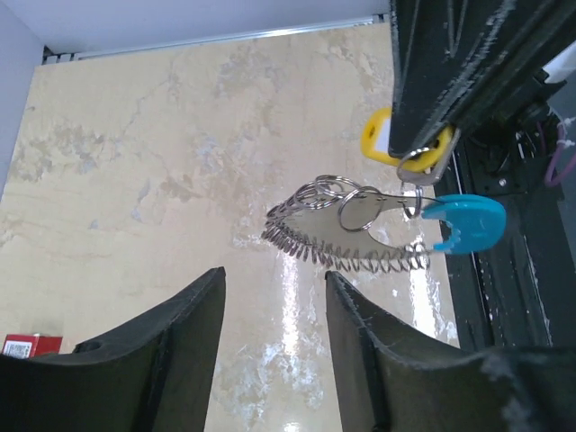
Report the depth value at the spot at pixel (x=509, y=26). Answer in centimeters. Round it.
around 9 cm
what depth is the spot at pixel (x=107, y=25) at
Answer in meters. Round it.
around 0.67 m
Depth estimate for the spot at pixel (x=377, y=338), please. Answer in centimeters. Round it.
around 8 cm
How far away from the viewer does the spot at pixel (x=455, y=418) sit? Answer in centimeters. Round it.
around 4 cm
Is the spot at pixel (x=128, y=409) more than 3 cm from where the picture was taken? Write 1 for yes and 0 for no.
1
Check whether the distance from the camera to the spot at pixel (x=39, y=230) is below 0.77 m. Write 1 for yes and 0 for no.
1
